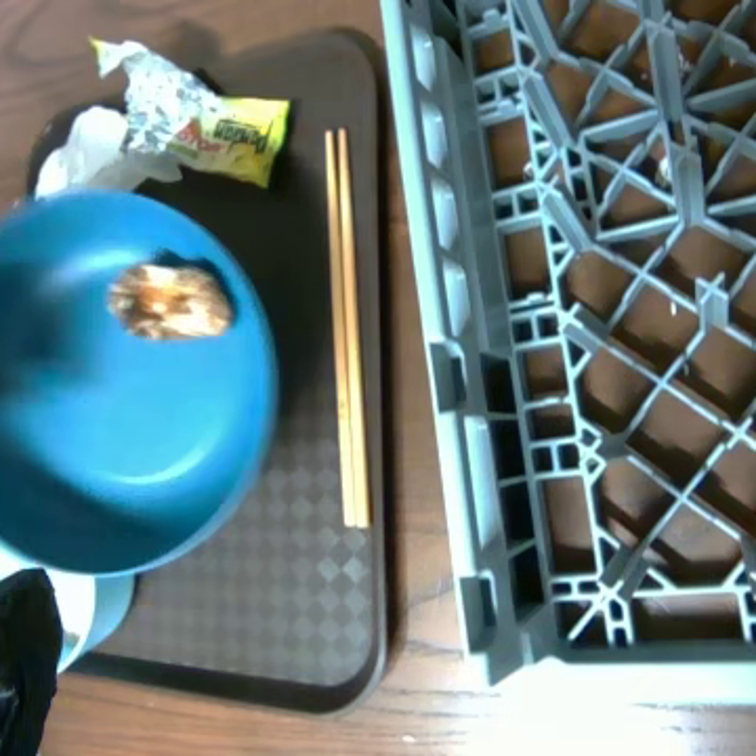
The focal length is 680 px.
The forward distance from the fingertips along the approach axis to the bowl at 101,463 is 28.2 centimetres.
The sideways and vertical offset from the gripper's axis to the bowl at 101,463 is 19.3 centimetres left and 15.0 centimetres down.
